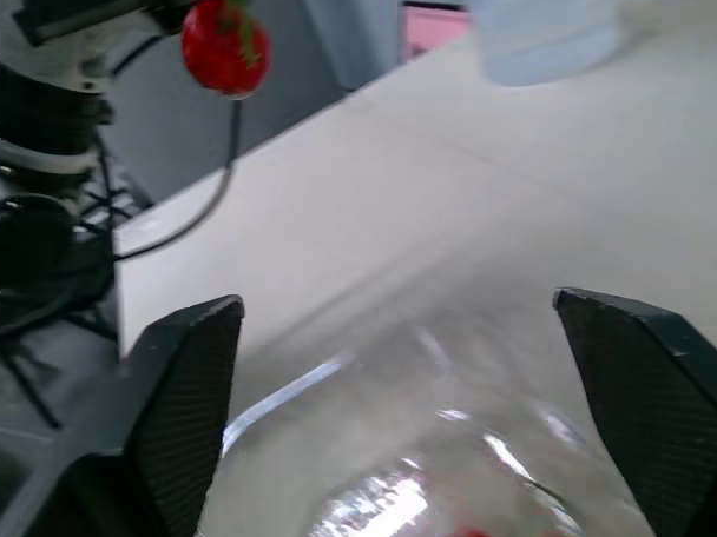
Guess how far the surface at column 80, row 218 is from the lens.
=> 30 centimetres
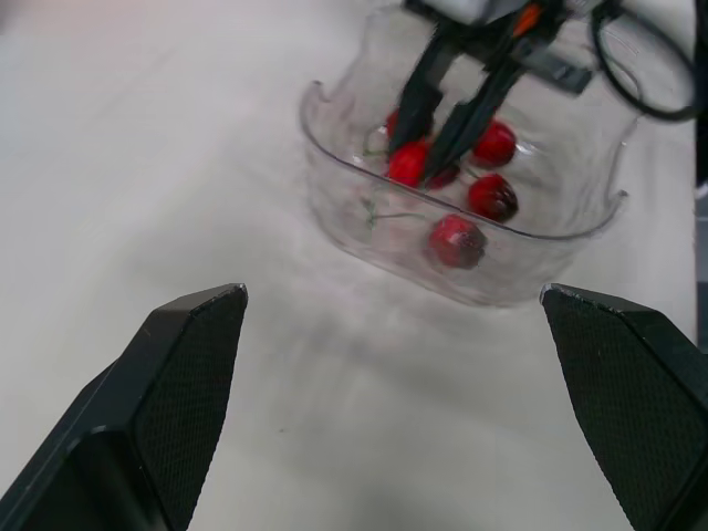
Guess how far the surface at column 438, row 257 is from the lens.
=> 24 centimetres
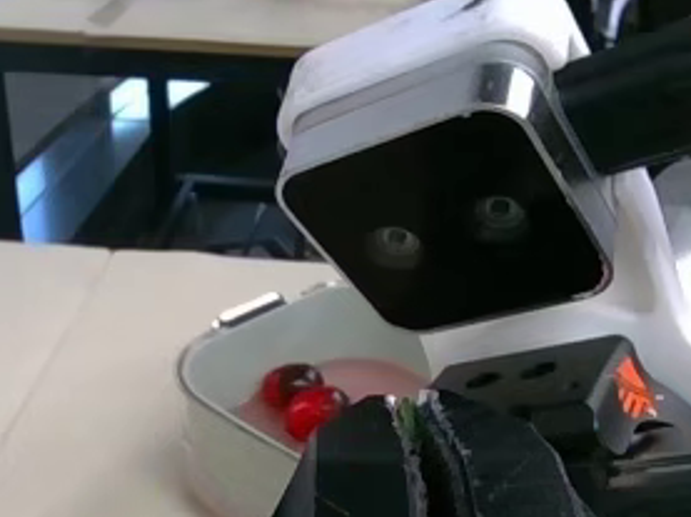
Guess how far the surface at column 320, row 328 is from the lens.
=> 53 centimetres
